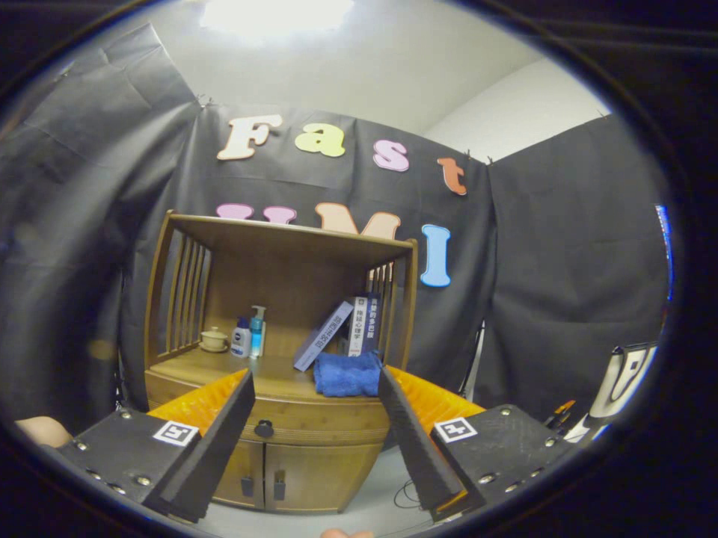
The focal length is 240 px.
the countertop @ (259,368) depth estimate: 57.4 centimetres
the small cup @ (214,340) depth value: 60.9 centimetres
farther object (the dark round knob @ (264,429) | the slatted wooden hutch @ (283,239)): The slatted wooden hutch
more distant of the folded blue towel @ (348,375) / point (317,126): Point (317,126)
